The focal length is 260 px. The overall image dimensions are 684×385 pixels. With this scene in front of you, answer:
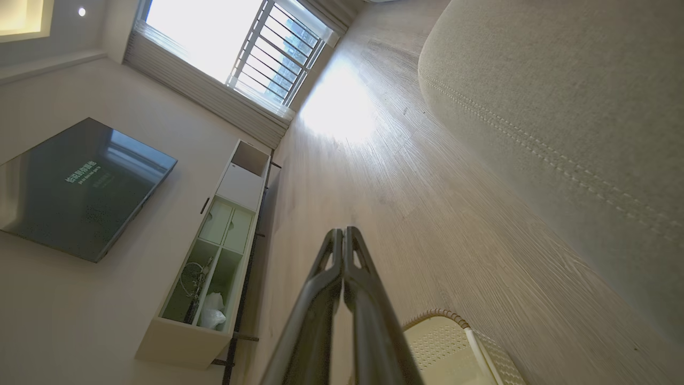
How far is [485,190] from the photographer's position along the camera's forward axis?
0.62m

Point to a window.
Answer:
[251,43]

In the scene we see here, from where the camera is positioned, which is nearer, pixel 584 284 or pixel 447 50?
pixel 447 50

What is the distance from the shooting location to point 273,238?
192.8cm

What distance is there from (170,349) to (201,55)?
3282 millimetres

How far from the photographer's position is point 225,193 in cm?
187.6

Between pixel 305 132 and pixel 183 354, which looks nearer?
pixel 183 354

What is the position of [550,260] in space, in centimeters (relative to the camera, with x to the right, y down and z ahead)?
(35.7, 11.6, 44.7)

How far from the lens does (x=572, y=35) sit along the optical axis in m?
0.17

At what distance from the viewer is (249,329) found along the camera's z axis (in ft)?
5.03

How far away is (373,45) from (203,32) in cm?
235.7

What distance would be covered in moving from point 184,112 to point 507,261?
137.21 inches

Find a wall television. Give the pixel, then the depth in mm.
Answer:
[75,187], 1559 mm

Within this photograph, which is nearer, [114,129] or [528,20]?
[528,20]

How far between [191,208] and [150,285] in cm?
73.0

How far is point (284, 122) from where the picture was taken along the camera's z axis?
11.777ft

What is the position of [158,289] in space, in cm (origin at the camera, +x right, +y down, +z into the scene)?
(-105.4, 55.5, 151.2)

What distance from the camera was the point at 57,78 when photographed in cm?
225.0

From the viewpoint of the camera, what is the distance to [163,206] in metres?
1.95
